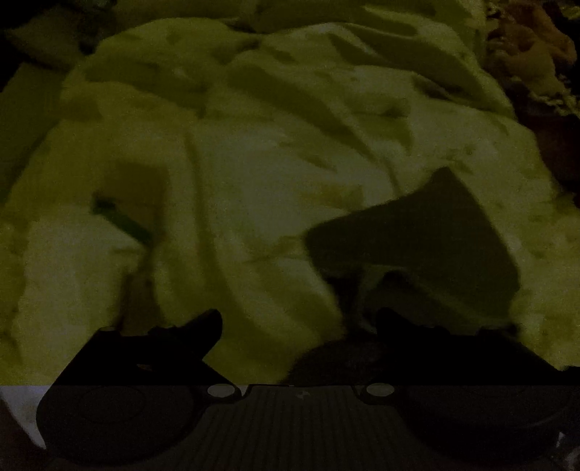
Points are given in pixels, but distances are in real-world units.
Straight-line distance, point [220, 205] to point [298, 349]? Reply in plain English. Point [220, 205] and point [298, 349] are 13.4 cm apart.
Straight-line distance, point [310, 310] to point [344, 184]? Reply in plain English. Point [310, 310] and point [344, 184] are 11.3 cm apart.
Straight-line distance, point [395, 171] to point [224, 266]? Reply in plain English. Point [395, 171] and point [224, 266] are 17.7 cm apart.
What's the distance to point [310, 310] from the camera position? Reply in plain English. Measured from the camera, point [310, 310] is 21.2 cm away.
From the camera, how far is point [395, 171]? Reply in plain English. From where the picture was taken, point [395, 171] is about 23.9 cm away.
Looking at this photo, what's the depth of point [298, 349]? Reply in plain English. The camera sees point [298, 349] at a depth of 20.8 cm.
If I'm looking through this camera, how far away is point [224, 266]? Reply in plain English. Along the camera's viewing axis, point [224, 266] is 21.4 cm out.
